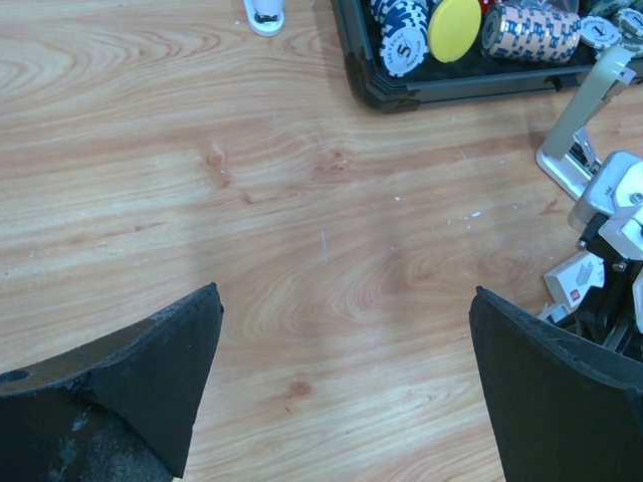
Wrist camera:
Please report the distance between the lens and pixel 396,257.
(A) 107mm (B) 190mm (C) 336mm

(C) 336mm

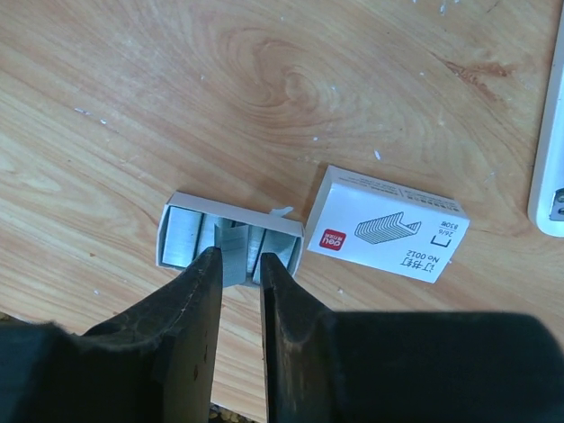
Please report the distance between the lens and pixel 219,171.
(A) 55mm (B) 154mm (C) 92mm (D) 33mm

(B) 154mm

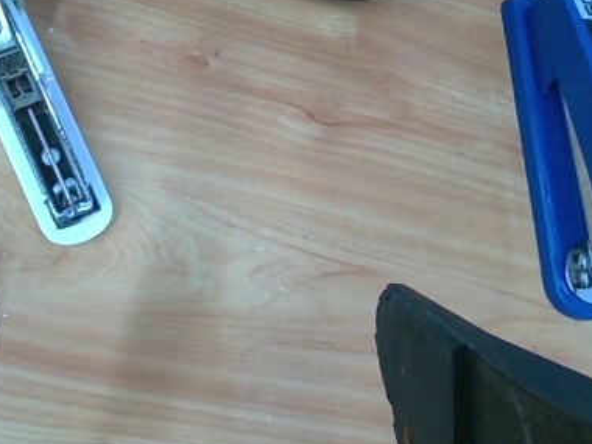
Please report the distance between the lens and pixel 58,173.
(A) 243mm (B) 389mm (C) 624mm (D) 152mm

(A) 243mm

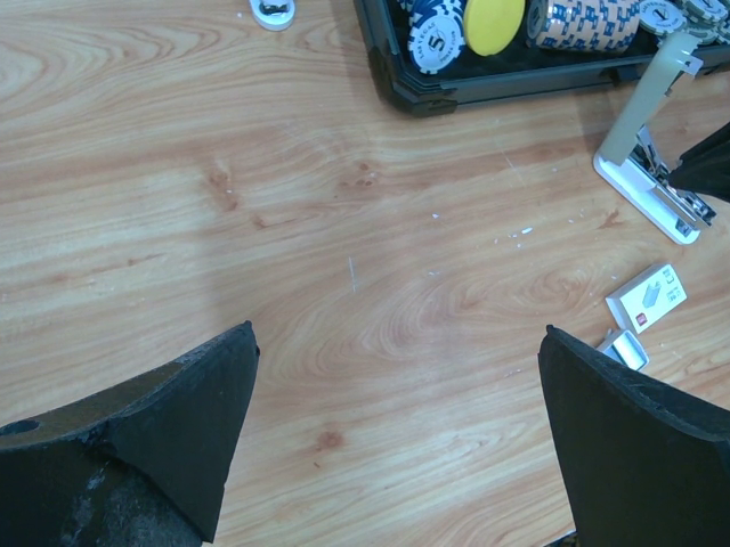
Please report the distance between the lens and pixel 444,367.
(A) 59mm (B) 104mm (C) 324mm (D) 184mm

(C) 324mm

